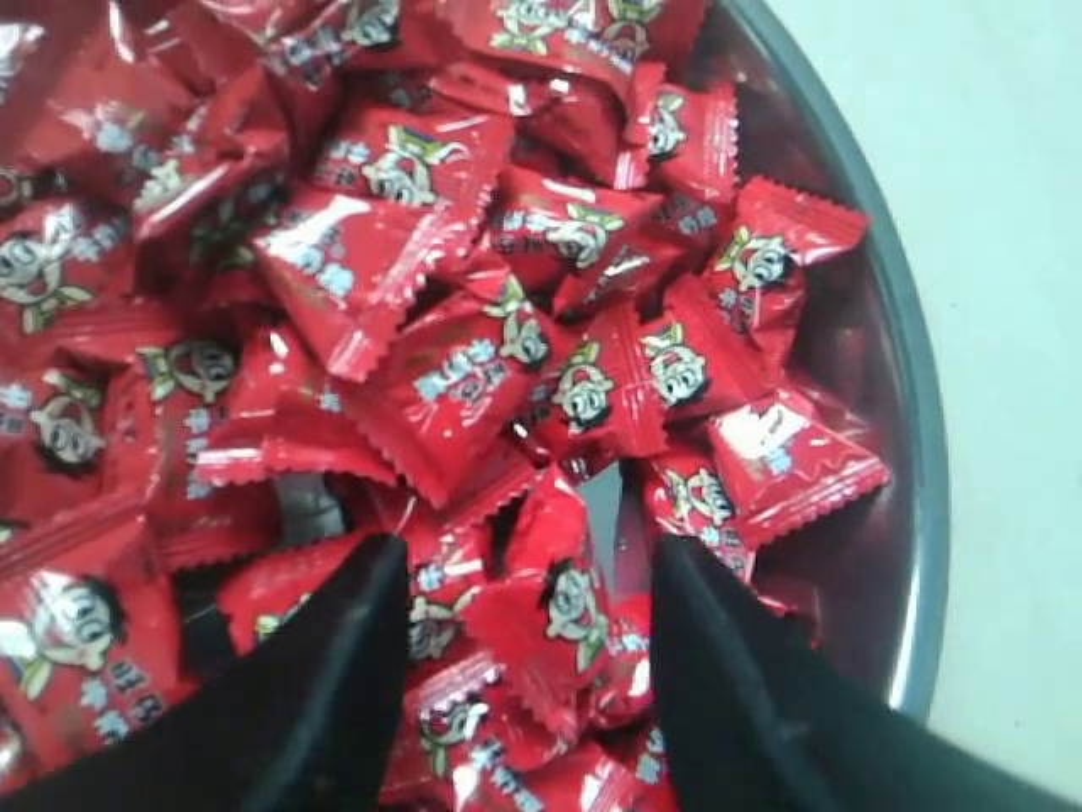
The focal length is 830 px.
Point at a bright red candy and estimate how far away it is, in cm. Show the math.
Position in the image: (786, 229)
Opposite edges: (732, 326), (812, 195)
Apparent size = √((812 - 732)² + (326 - 195)²) = 153 px
True size ≈ 3.0 cm
Depth = focal length × true size / apparent size = 830 × 3.0 / 153 = 16.3 cm
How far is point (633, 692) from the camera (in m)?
0.143
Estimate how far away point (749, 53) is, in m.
0.166
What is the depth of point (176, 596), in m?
0.127
